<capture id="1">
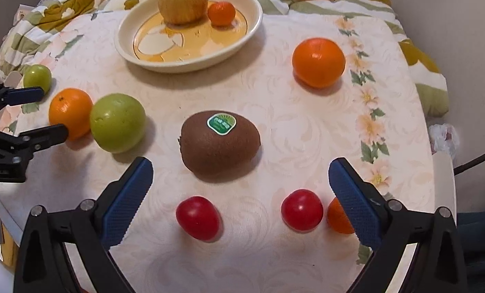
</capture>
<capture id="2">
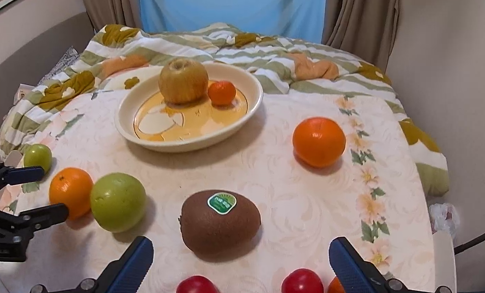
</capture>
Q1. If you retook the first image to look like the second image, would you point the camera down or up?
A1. up

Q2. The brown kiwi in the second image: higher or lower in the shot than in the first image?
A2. lower

